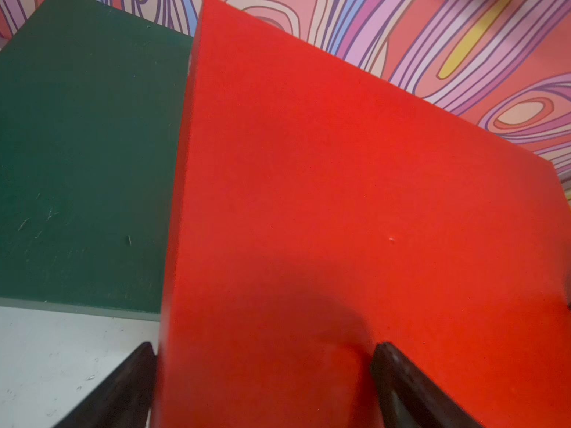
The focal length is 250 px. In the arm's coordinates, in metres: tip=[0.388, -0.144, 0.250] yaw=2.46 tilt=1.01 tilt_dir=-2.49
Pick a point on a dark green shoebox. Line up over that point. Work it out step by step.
Dark green shoebox: at (42, 151)
Spot straight below the gripper: (262, 356)
Error right in the image ≈ -0.161 m
Error up in the image ≈ 0.150 m
Image right, in the arm's axes = (cos(yaw), sin(yaw)) = (cos(2.46), sin(2.46)) = (-0.777, 0.630)
Image up, in the arm's axes = (-sin(yaw), cos(yaw)) = (-0.630, -0.777)
Move = error right * image right + error up * image up = -0.161 * (-0.777, 0.630) + 0.150 * (-0.630, -0.777) = (0.031, -0.218) m
Goal = tip + move = (0.388, -0.144) + (0.031, -0.218) = (0.419, -0.362) m
Length of the move = sqrt(0.031^2 + (-0.218)^2) = 0.220 m
Lined up already (within 0.02 m)? 0.220 >= 0.02, so no
